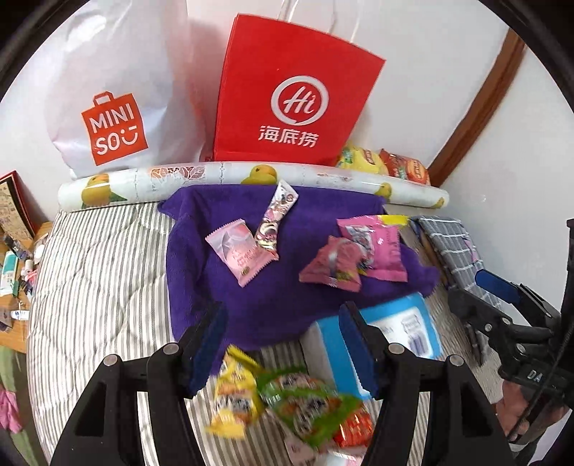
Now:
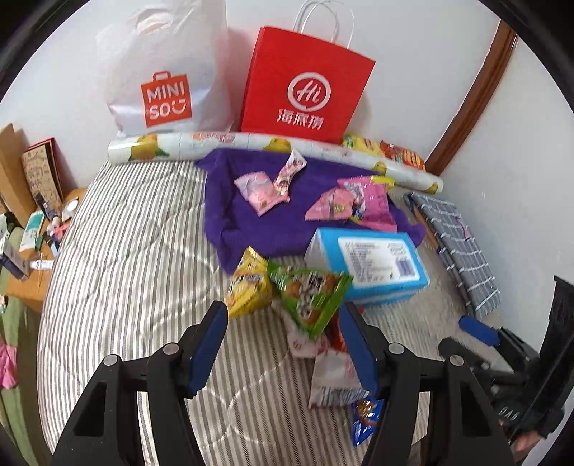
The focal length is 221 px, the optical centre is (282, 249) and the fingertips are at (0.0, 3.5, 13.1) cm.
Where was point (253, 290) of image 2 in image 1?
[242, 424]
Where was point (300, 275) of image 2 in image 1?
[296, 397]
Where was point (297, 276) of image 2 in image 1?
[293, 398]
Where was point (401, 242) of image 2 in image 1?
[415, 311]
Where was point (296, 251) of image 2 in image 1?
[291, 336]
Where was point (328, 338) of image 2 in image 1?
[329, 442]
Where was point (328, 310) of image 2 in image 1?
[331, 426]
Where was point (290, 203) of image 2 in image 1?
[279, 261]
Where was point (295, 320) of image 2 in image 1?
[293, 430]
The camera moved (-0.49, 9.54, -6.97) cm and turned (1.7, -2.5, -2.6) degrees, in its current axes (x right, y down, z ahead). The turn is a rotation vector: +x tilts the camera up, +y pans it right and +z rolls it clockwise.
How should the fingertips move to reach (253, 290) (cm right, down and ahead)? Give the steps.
Match in image 1: (242, 424)
Lens distortion: too large to triangulate
Depth ~ 19.3 cm
Right of the camera = (x - centre x) * depth / focal length = (253 - 282) * 19.3 / 221 = -2.5 cm
Down from the camera = (y - centre y) * depth / focal length = (290 - 249) * 19.3 / 221 = 3.6 cm
From the fingertips = (right, down, depth) - fingertips = (-2.5, 3.6, 19.3) - (0.0, 3.5, 13.1) = (-2.5, 0.1, 6.2) cm
Is that point where the fingertips would close? no
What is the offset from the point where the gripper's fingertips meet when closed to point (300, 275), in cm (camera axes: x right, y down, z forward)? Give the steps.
Match in image 1: (296, 397)
Lens distortion: too large to triangulate
Depth ~ 20.8 cm
Right of the camera = (x - centre x) * depth / focal length = (300 - 282) * 20.8 / 221 = 1.7 cm
Down from the camera = (y - centre y) * depth / focal length = (275 - 249) * 20.8 / 221 = 2.4 cm
From the fingertips = (right, down, depth) - fingertips = (1.7, 2.4, 20.8) - (0.0, 3.5, 13.1) = (1.7, -1.1, 7.7) cm
Is that point where the fingertips would close? no
